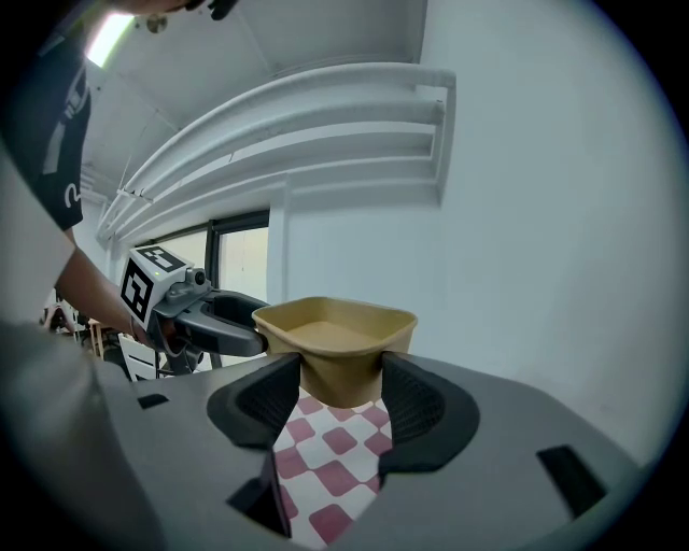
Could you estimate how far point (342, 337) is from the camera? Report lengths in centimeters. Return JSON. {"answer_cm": 15.0}
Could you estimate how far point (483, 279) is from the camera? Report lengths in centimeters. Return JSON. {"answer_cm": 49.1}
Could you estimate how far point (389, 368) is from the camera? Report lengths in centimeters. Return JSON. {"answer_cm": 8.3}
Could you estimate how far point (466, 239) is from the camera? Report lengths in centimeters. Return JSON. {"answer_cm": 60.2}
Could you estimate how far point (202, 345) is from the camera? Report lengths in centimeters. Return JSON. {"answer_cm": 12.8}
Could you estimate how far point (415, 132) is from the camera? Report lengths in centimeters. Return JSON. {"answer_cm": 77.3}
